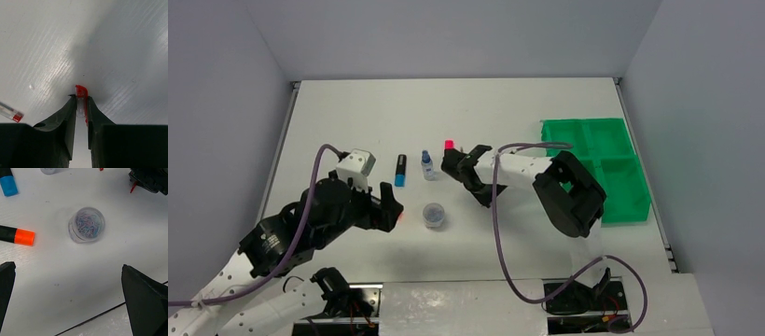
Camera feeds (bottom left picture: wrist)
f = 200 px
Measured from the fingertips, the orange-capped highlighter @ [4, 232] is 23.1 cm away.
In the photo, the blue-capped highlighter @ [3, 169] is found to the left of the gripper.
The axial distance from the jaws to the blue-capped highlighter @ [3, 169] is 25.1 cm.
